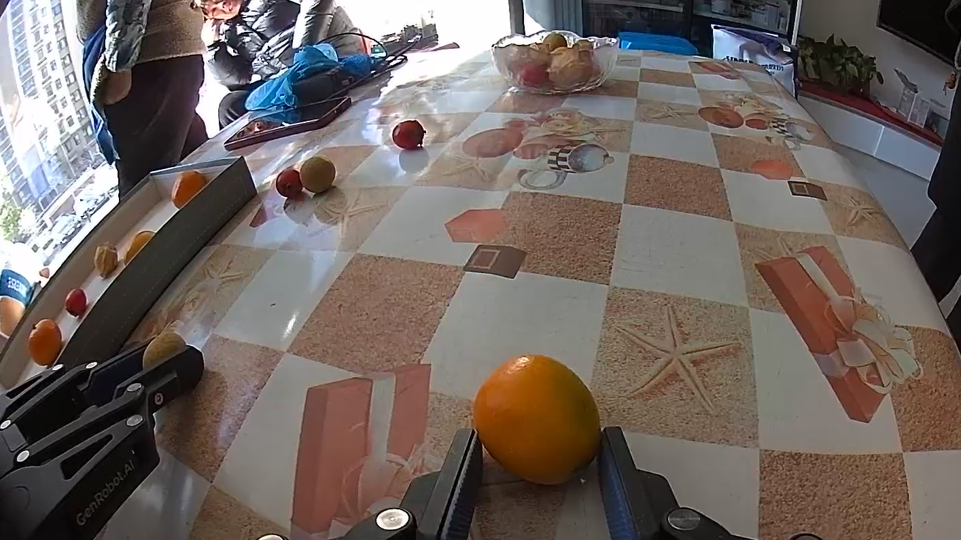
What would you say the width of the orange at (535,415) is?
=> ~35 millimeters
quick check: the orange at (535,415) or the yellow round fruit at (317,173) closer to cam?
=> the orange
